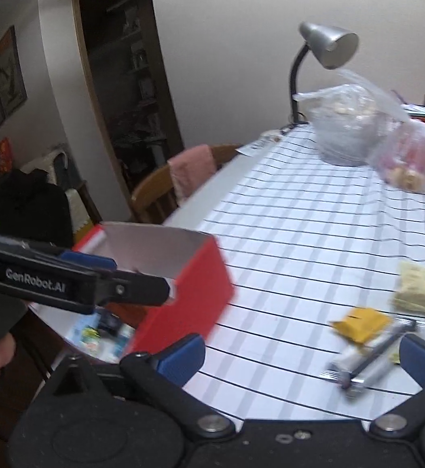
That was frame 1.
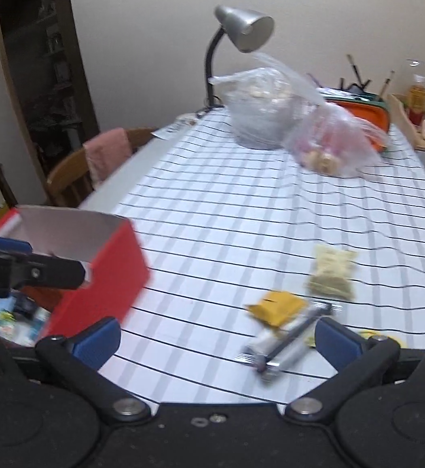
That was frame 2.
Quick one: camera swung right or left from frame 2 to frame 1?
Left
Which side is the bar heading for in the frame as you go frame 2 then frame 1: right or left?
Right
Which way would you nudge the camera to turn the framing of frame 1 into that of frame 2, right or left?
Right
